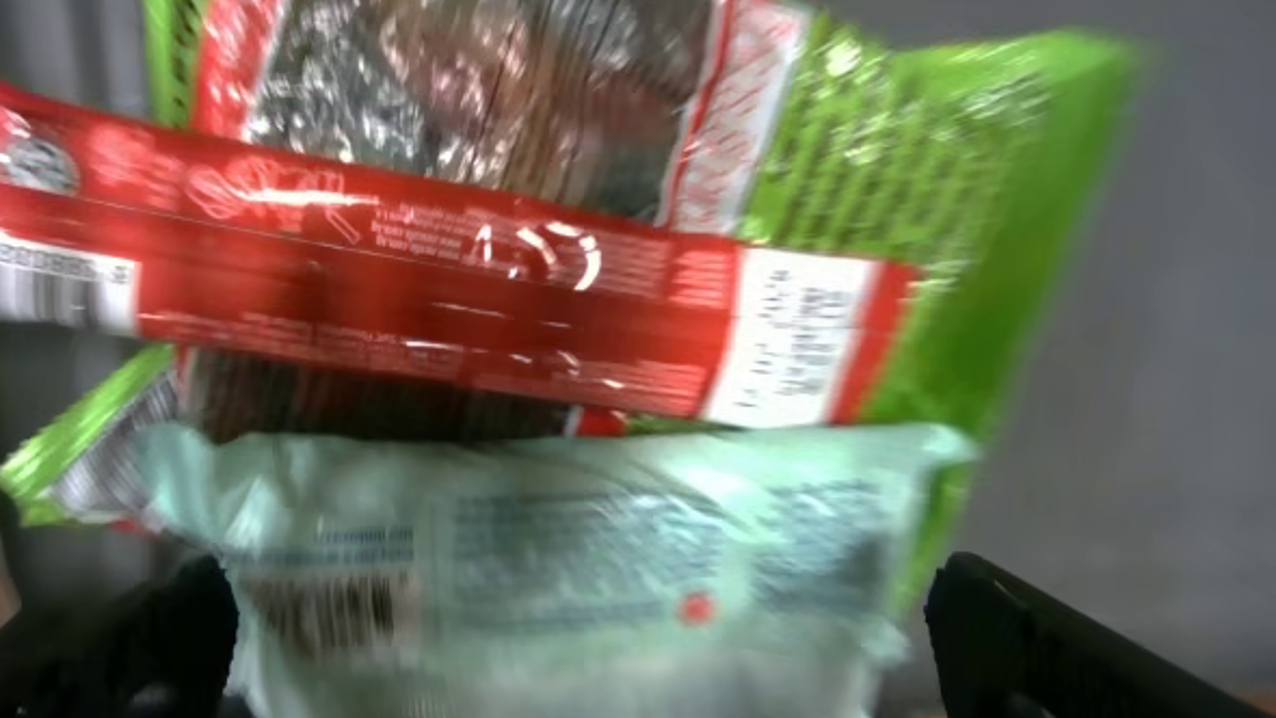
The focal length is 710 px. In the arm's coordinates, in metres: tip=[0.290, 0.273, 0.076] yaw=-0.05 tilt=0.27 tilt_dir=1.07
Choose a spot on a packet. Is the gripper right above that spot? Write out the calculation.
Packet: at (485, 584)
Where the gripper would land: (571, 552)
Error right in the picture: about -0.013 m
Error up in the picture: about -0.005 m
Picture right, in the arm's axes = (cos(yaw), sin(yaw)) = (cos(-0.05), sin(-0.05)) = (0.999, -0.050)
Picture up, in the arm's axes = (-sin(yaw), cos(yaw)) = (0.050, 0.999)
Move = error right * picture right + error up * picture up = -0.013 * (0.999, -0.050) + (-0.005) * (0.050, 0.999) = (-0.013, -0.004) m
New position = tip + move = (0.290, 0.273) + (-0.013, -0.004) = (0.277, 0.269) m
Length of the move = sqrt((-0.013)^2 + (-0.004)^2) = 0.014 m
Lined up (within 0.02 m)? 0.014 < 0.02, so yes
